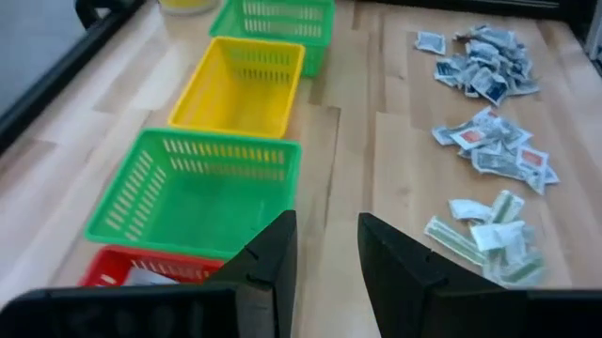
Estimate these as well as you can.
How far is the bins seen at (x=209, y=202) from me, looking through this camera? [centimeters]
30cm
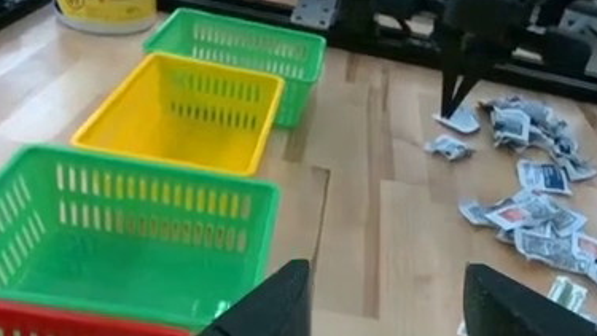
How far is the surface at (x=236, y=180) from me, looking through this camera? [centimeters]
31cm
